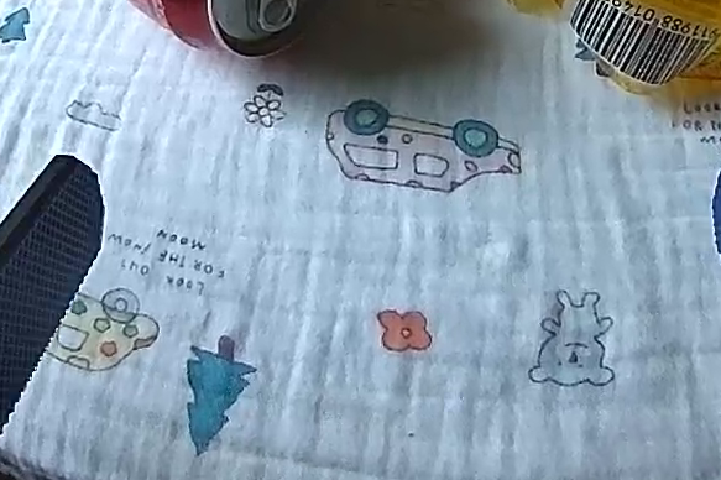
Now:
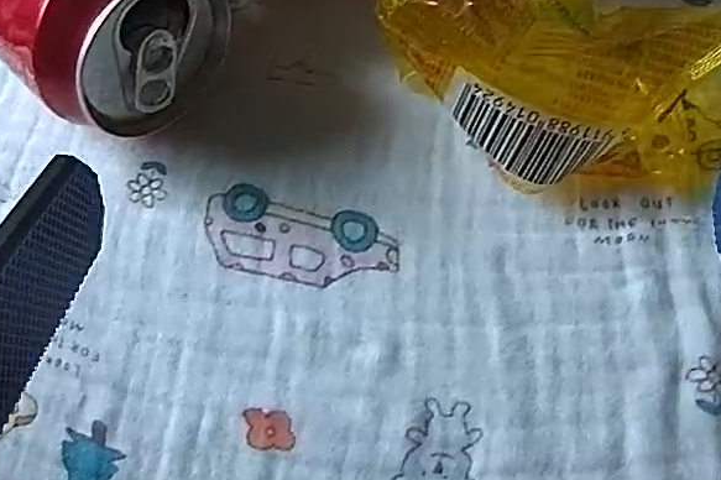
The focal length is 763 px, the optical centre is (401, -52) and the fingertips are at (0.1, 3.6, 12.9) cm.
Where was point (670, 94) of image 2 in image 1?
out of view
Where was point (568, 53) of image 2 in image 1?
out of view
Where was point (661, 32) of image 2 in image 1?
out of view
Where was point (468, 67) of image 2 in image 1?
out of view
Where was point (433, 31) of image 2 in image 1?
out of view
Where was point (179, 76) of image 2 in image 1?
out of view
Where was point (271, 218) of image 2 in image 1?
[393, 130]
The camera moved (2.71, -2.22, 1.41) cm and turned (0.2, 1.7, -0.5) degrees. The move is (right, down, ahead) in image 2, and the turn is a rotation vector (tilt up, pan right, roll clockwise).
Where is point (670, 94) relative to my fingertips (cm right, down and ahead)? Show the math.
Same point in image 1: out of view, so can't triangulate
Estimated depth ~ 18.3 cm
Right of the camera ~ 6.8 cm
Down from the camera ~ 3.7 cm
Offset = (right, down, depth) - fingertips = (6.8, 3.7, 18.3) - (0.1, 3.6, 12.9) = (6.7, 0.1, 5.4) cm
Between the fingers? no
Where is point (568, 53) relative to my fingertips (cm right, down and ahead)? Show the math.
Same point in image 1: out of view, so can't triangulate
Estimated depth ~ 18.2 cm
Right of the camera ~ 4.1 cm
Down from the camera ~ 2.6 cm
Offset = (right, down, depth) - fingertips = (4.1, 2.6, 18.2) - (0.1, 3.6, 12.9) = (4.0, -1.0, 5.3) cm
Between the fingers? no
